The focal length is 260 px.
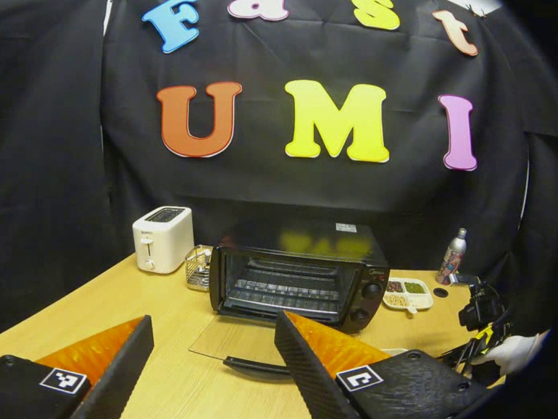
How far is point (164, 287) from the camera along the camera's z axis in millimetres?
559

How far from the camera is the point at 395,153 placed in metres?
0.757

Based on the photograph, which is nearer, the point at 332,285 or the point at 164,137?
the point at 332,285

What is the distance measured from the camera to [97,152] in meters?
0.716

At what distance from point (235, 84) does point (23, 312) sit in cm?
121.0

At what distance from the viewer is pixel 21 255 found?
0.514 meters

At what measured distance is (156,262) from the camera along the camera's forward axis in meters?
0.599

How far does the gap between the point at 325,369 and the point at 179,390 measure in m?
0.354

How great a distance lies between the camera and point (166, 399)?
0.847 feet

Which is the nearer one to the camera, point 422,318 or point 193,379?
point 193,379

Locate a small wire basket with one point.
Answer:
(196, 268)

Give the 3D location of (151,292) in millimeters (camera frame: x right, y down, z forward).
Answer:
(-293, 228, 525)

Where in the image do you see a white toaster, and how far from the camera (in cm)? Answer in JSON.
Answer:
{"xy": [162, 238], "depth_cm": 58.7}

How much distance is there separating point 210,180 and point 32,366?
0.807 meters

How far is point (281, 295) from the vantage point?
52.5 centimetres

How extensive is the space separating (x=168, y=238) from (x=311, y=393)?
23.36 inches

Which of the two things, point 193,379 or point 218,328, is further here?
point 218,328

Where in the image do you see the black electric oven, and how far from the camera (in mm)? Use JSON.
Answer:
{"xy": [299, 277], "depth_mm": 605}

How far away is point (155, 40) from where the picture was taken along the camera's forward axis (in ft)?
2.252

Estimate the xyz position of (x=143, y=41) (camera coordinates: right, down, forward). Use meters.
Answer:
(-0.458, -0.735, 0.675)
